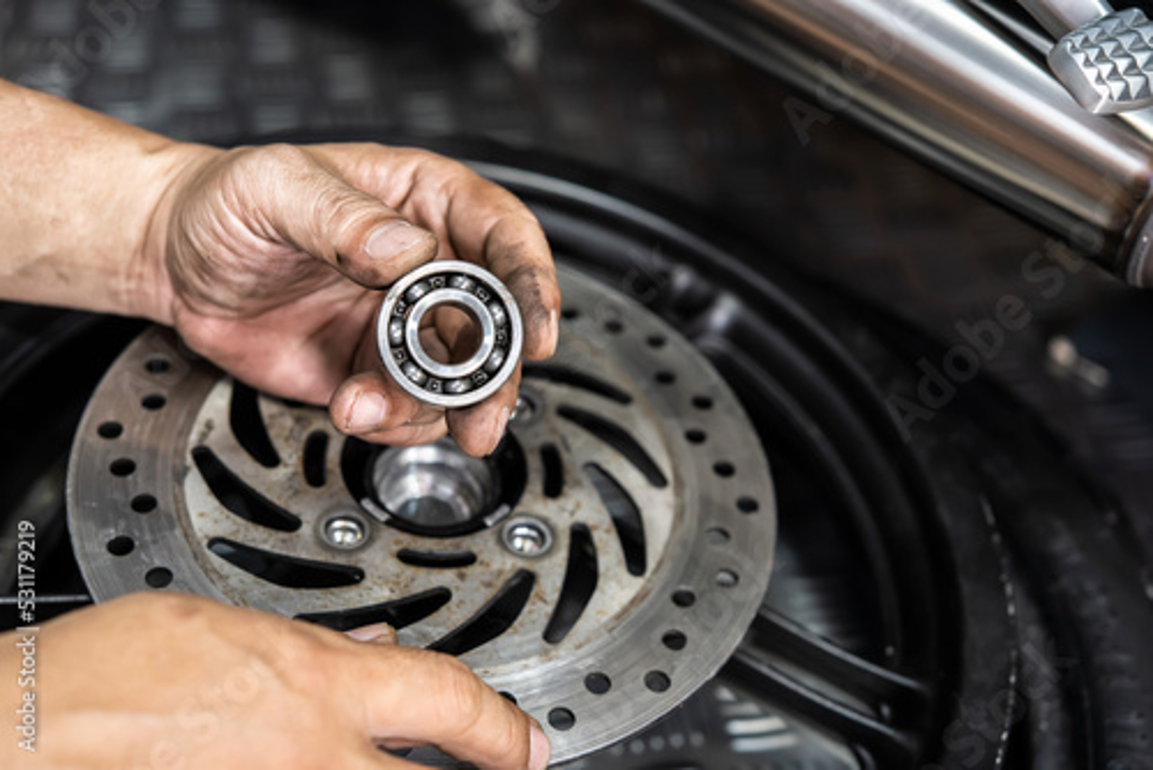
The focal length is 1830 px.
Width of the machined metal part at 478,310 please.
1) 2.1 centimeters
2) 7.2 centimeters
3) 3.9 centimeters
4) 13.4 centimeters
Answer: 3) 3.9 centimeters
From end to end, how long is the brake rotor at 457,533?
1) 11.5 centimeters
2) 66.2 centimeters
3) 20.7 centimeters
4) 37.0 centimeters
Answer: 3) 20.7 centimeters
